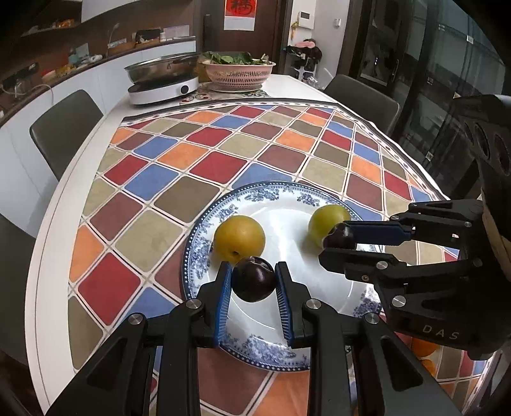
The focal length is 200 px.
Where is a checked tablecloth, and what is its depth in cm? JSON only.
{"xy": [204, 159], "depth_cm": 30.3}
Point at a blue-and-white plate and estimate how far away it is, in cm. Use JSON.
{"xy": [299, 356], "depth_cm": 13.2}
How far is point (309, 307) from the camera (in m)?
0.076
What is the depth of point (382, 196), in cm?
28.4
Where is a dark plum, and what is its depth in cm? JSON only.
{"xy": [254, 278], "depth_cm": 10.5}
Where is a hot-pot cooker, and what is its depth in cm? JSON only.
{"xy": [163, 81], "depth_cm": 44.5}
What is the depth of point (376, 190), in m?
0.293
